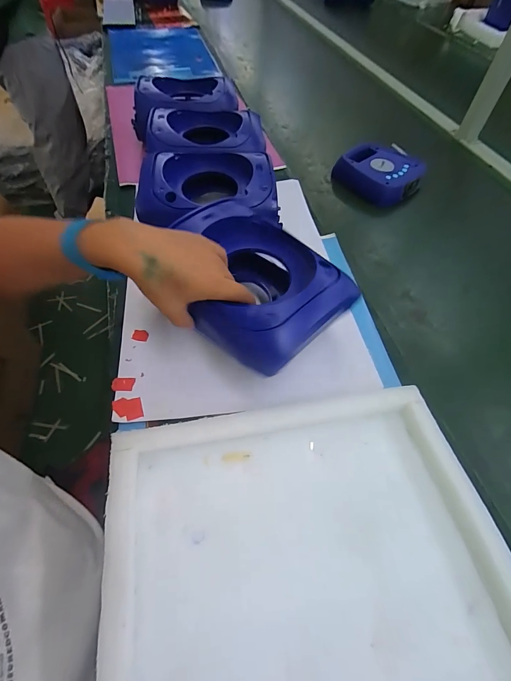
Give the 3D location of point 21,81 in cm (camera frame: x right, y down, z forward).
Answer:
(-80.3, -88.4, 108.7)

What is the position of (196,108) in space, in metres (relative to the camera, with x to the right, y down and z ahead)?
(-0.127, -0.500, 0.686)

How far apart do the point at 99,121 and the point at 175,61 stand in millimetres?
642

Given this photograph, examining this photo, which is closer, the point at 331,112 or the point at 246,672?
the point at 246,672

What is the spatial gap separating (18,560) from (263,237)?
429mm

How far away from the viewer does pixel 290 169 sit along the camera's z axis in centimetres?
74.0

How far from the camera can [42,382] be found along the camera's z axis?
1.172m

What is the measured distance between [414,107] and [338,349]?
1.148 metres

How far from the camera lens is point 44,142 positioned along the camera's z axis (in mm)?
1289

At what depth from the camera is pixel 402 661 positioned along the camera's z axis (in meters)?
0.261

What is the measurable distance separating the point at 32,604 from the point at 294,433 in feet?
0.963

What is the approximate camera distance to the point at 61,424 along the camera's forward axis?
112.0 centimetres

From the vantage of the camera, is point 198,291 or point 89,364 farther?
point 89,364

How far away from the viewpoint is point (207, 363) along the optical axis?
17.41 inches

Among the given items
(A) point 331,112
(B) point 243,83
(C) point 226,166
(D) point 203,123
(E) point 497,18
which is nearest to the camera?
(C) point 226,166

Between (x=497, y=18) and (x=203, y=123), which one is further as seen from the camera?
(x=497, y=18)

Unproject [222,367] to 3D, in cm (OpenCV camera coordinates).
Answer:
(-4.6, 3.7, 43.5)

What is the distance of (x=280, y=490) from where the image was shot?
339 millimetres

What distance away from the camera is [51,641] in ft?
0.940

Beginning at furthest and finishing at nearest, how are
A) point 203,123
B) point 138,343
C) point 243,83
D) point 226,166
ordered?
point 243,83 > point 203,123 > point 226,166 > point 138,343

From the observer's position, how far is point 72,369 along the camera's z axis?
1239mm

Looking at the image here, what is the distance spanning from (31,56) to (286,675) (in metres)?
1.699

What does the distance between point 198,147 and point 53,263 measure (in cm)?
38.3
